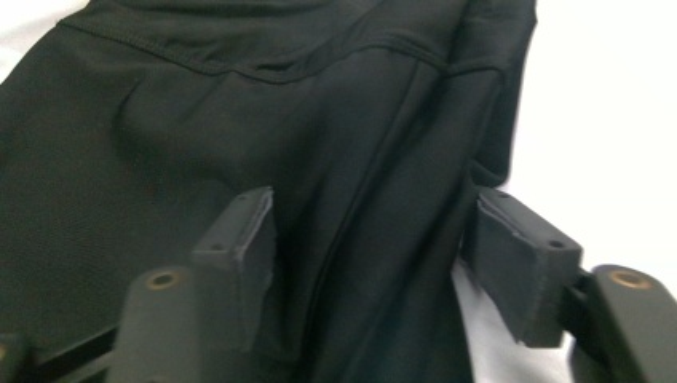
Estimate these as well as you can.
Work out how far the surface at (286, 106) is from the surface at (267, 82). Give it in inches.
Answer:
~0.9 inches.
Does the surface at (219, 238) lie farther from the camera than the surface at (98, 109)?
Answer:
No.
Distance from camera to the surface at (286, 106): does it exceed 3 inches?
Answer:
Yes.
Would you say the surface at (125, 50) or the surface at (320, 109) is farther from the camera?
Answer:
The surface at (125, 50).
